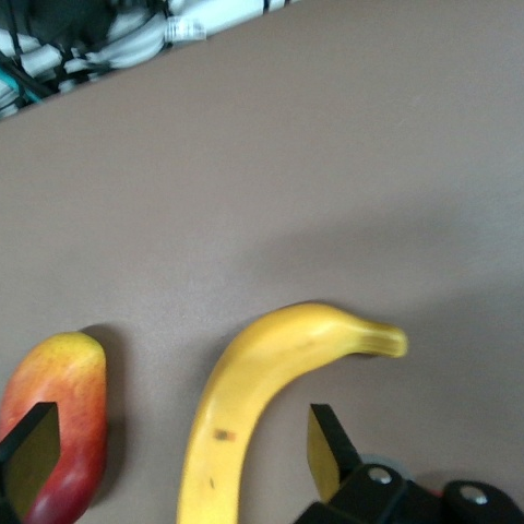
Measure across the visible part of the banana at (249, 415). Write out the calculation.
Real size ≈ 13.0 cm
Opposite edges: (181, 484), (351, 314)
Size in pixels = √((351 − 181)² + (484 − 314)²) = 240 px
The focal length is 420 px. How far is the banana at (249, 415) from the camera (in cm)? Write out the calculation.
Depth = focal length × real size ÷ size in pixels = 420 × 13.0 ÷ 240 = 22.8 cm
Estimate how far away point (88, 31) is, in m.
0.284
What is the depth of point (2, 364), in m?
0.293
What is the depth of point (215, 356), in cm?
26.5
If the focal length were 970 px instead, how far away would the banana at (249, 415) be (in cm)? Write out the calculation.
Depth = focal length × real size ÷ size in pixels = 970 × 13.0 ÷ 240 = 52.5 cm
